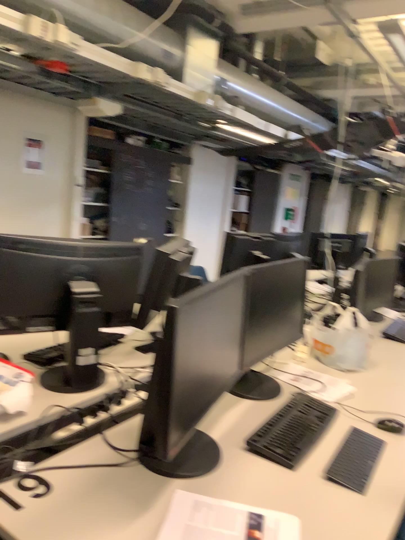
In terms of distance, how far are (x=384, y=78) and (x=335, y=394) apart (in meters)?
3.17

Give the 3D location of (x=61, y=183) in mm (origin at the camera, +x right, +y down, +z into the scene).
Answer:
(-1535, -916, 4840)

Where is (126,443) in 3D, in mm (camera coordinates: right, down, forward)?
(-227, 515, 1324)

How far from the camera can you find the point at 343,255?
4.28 m

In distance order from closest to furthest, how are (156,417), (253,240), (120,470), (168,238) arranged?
(156,417)
(120,470)
(168,238)
(253,240)

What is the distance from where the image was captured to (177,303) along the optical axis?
1.01 m

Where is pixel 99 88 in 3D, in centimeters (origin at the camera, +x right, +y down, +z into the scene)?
(-77, -132, 330)

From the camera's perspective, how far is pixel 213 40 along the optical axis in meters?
3.61

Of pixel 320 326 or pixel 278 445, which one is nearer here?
pixel 278 445

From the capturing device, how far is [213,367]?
1.29m

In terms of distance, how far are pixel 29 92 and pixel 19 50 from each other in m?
2.04

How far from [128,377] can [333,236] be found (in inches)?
119

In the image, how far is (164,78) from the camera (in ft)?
10.0

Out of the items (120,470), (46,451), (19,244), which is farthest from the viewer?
(19,244)

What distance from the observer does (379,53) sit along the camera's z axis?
3768 mm

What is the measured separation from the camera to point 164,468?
3.91ft

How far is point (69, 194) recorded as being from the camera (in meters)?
4.94

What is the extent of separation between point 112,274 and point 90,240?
154 millimetres

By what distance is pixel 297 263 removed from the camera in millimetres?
1870

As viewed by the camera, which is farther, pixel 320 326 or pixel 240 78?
pixel 240 78

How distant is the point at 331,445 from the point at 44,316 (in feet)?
3.50

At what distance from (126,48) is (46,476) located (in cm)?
268
